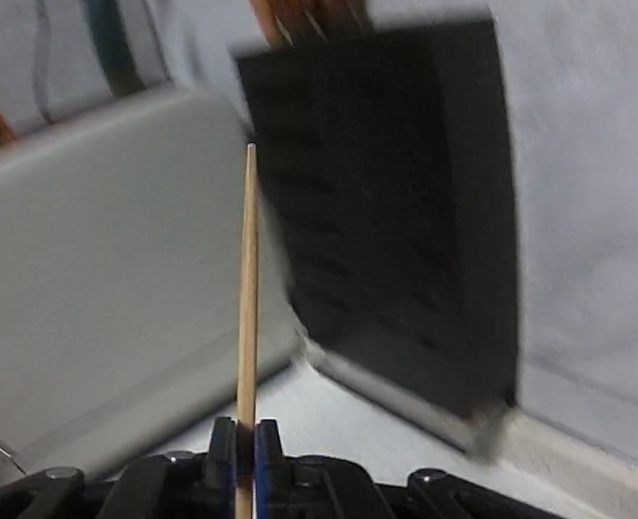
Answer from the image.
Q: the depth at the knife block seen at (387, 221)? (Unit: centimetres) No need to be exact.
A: About 29 centimetres.
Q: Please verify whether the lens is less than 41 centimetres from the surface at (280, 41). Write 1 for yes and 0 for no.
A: 1
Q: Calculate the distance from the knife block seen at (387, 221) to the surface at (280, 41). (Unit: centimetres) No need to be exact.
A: Estimated: 12 centimetres.
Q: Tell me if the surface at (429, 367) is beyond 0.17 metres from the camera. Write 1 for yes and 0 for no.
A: 1
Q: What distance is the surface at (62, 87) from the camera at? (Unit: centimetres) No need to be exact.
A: About 45 centimetres.
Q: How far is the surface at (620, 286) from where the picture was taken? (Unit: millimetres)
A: The camera is 251 millimetres from the surface at (620, 286).
